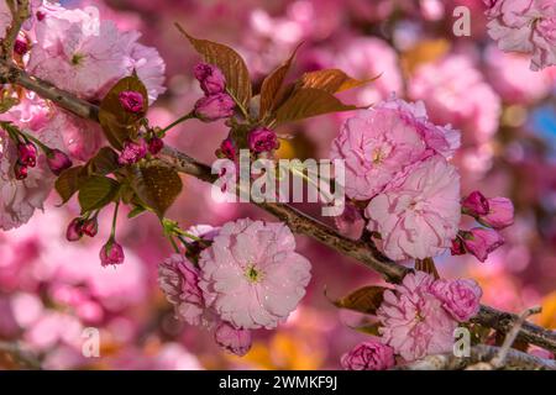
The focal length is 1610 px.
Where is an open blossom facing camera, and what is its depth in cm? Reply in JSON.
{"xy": [387, 145], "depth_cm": 68.5}
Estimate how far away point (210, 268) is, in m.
0.696
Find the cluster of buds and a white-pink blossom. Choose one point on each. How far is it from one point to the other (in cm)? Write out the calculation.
Cluster of buds: pixel (491, 222), depth: about 71.0 cm
White-pink blossom: pixel (253, 274), depth: about 69.8 cm
Offset in the image plane: about 10.7 cm
Depth offset = 71.0 - 69.8 = 1.2 cm
Distance = sqrt(offset in the image plane^2 + depth offset^2) = sqrt(10.7^2 + 1.2^2) = 10.8 cm
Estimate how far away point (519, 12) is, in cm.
71.5
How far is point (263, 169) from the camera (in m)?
0.692
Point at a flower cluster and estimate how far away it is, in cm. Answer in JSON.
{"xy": [403, 177], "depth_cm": 68.4}
